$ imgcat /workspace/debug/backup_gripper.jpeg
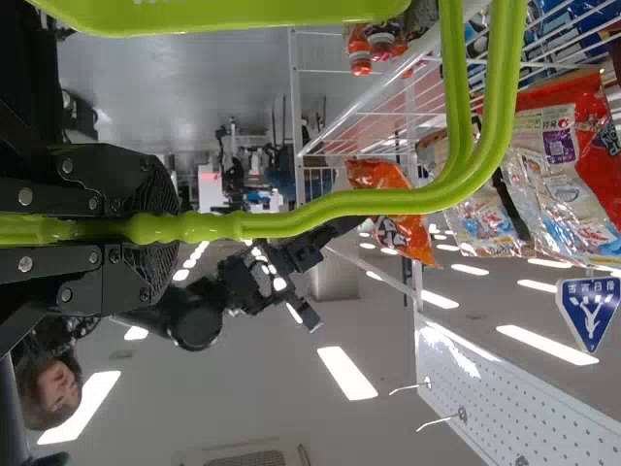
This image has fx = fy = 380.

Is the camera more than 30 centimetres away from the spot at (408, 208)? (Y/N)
N
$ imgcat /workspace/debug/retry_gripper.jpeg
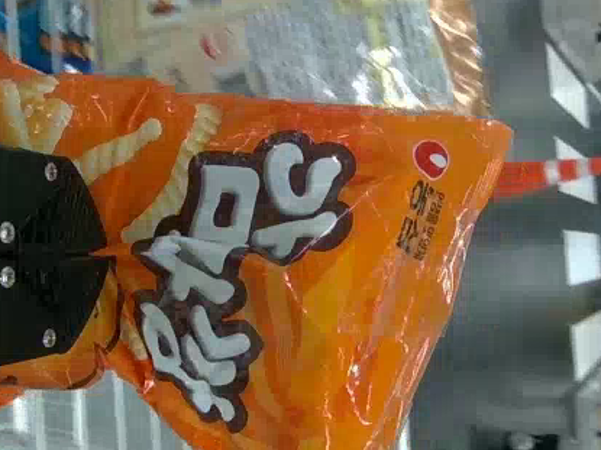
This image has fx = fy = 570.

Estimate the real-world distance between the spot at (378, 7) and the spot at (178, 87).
~10.0 centimetres
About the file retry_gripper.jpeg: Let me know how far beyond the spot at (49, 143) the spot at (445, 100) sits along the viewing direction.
~10.6 centimetres
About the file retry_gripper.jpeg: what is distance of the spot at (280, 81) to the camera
~26.6 centimetres
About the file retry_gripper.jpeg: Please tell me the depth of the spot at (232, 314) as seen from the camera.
~14.0 centimetres
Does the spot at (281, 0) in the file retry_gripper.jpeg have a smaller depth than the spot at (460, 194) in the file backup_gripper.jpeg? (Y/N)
N
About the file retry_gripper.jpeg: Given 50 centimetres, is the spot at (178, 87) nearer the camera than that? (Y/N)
Y
